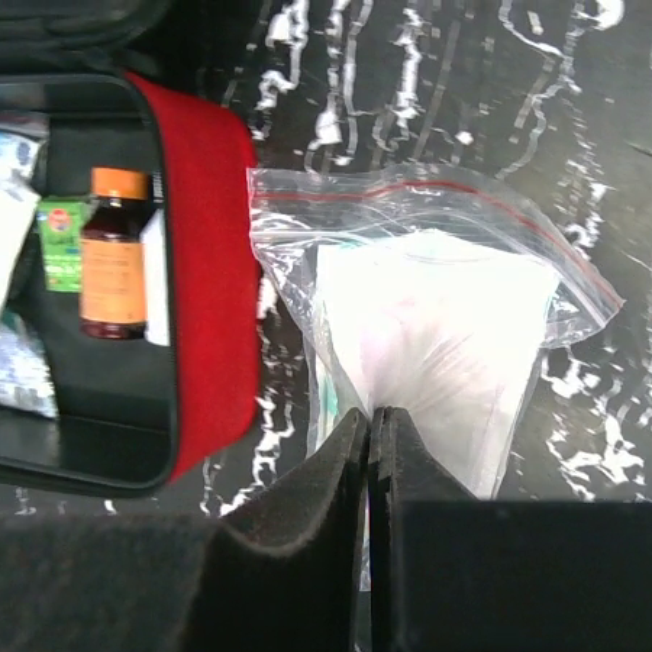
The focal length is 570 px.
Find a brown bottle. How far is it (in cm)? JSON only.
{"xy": [110, 245], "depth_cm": 32.6}
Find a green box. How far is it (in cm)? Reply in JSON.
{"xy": [60, 218], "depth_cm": 35.4}
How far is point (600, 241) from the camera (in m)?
0.301
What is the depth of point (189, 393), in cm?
30.0
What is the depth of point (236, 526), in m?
0.072
